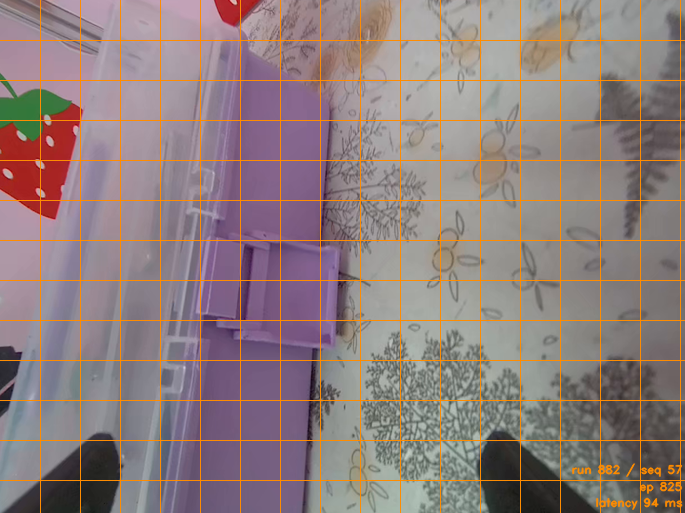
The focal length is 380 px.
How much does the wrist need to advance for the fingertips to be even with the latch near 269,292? It's 9.1 cm.
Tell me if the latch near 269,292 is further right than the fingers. no
